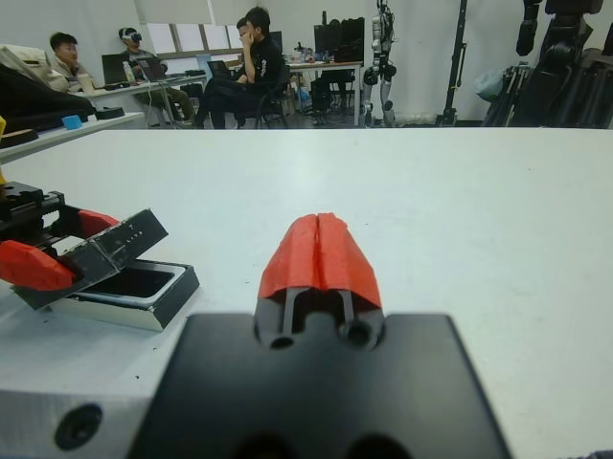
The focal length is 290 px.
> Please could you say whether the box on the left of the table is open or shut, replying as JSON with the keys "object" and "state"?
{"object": "box", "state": "open"}
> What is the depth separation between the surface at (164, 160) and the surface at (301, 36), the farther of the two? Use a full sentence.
The difference in camera distance, the surface at (301, 36) minus the surface at (164, 160), is 105.9 inches.
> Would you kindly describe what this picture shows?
A robot gripper with red fingertips is over a white table, while another gripper at the left holds up the lid of a small box, and people sit at desks in the background.
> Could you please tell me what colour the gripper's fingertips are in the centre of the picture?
The fingertips are red.
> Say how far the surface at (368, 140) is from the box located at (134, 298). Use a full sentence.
The real-world distance between the surface at (368, 140) and the box located at (134, 298) is approximately 20.9 inches.
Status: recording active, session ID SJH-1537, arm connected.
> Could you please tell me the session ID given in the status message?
The session ID is SJH-1537.
